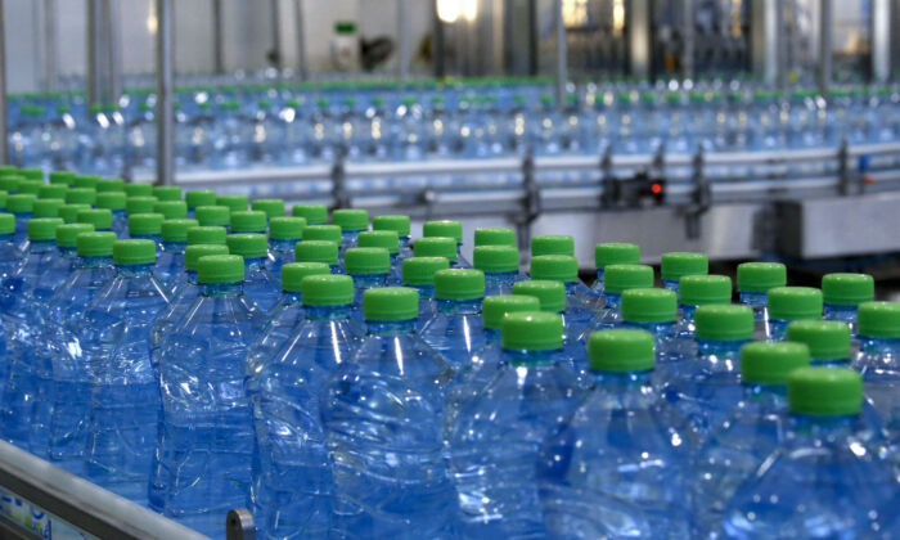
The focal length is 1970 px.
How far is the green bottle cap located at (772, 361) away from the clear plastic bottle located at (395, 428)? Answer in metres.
0.240 m.
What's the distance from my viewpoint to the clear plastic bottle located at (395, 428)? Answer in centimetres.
102.7 cm.
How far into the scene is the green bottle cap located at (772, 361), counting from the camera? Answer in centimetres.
86.1 cm.
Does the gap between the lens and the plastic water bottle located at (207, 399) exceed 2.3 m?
No.
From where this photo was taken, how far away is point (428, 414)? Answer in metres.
1.028 m.
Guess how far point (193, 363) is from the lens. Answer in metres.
1.229 m.
